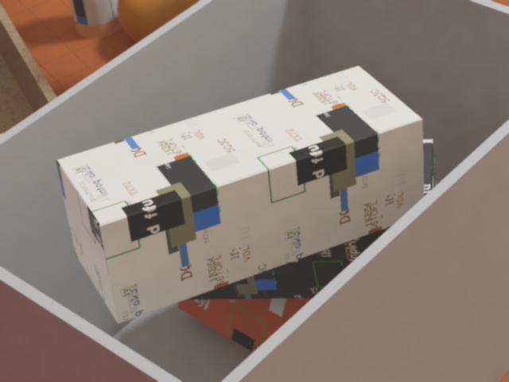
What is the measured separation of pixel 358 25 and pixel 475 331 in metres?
0.260

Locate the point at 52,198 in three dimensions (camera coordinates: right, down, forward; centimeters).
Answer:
(-13.5, 0.5, 87.8)

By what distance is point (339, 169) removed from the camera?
778 mm

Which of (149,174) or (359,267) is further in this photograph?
(149,174)

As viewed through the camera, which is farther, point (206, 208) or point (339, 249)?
point (339, 249)

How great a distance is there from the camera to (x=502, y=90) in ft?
3.015

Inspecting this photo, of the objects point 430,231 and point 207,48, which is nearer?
point 430,231

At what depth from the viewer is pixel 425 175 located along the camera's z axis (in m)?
0.867

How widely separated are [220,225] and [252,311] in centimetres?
18.7

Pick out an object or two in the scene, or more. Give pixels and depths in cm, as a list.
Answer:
- box [241, 190]: 75.4 cm

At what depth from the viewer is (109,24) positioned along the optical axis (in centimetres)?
130.2

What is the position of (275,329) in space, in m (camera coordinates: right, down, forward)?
(0.015, 0.098, 0.923)

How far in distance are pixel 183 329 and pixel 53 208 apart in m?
0.160

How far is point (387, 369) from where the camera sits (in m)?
0.777

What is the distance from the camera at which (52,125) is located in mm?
851

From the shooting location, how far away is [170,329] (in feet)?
3.236

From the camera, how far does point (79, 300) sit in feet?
3.086

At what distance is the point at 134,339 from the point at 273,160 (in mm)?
275
